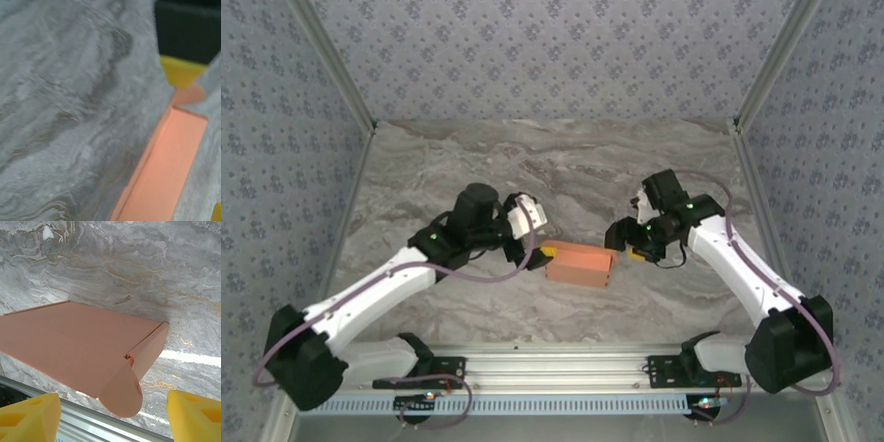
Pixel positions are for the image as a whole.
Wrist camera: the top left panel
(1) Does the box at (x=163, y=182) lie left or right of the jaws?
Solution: right
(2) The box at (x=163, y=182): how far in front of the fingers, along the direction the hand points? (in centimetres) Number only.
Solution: 9.1
